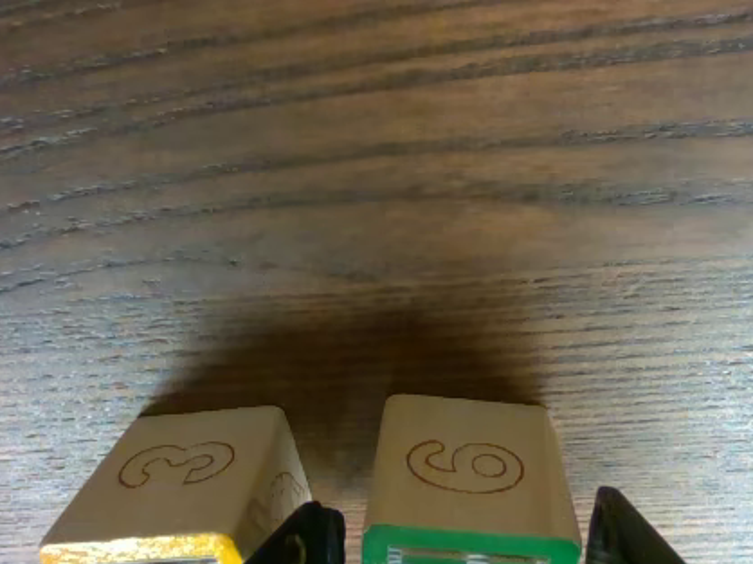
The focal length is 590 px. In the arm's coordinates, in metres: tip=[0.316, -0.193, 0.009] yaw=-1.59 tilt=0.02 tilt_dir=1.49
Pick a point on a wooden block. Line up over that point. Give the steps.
Wooden block: at (469, 528)
Spot straight below the gripper: (438, 533)
Gap right in the picture ≈ 0.005 m
Gap up in the picture ≈ 0.013 m
Picture right, in the arm's axes = (cos(yaw), sin(yaw)) = (cos(-1.59), sin(-1.59)) = (-0.019, -1.000)
Picture up, in the arm's axes = (-sin(yaw), cos(yaw)) = (1.000, -0.019)
Move = gap right × picture right + gap up × picture up = 0.005 × (-0.019, -1.000) + 0.013 × (1.000, -0.019) = (0.013, -0.005) m
Goal = tip + move = (0.316, -0.193) + (0.013, -0.005) = (0.329, -0.198) m
Distance to move = √(0.013² + (-0.005)²) = 0.014 m
Lined up before the move (within 0.02 m)? 0.014 < 0.02, so yes
